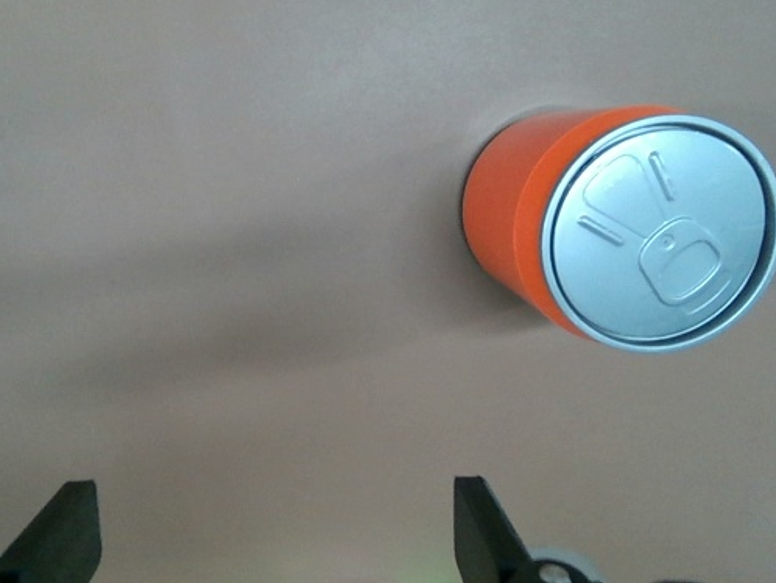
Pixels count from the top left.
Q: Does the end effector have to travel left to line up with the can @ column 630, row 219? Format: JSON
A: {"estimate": false}
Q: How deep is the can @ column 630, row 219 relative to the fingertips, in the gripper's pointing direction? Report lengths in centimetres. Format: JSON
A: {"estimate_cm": 24.8}
